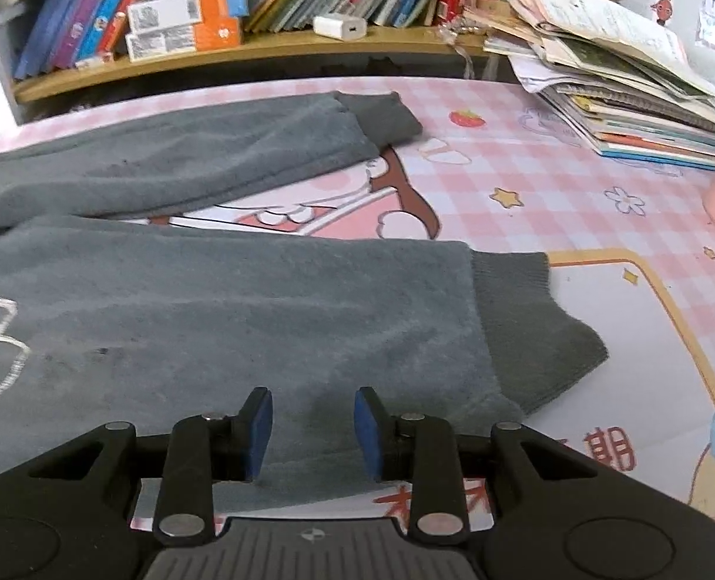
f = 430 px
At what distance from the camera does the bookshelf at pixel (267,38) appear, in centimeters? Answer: 49.2 cm
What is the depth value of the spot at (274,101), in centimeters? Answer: 39.5 cm
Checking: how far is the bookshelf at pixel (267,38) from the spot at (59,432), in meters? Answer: 0.512 m
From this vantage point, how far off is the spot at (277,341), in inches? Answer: 8.5 in
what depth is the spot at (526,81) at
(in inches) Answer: 15.9 in
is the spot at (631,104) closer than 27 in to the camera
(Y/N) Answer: Y
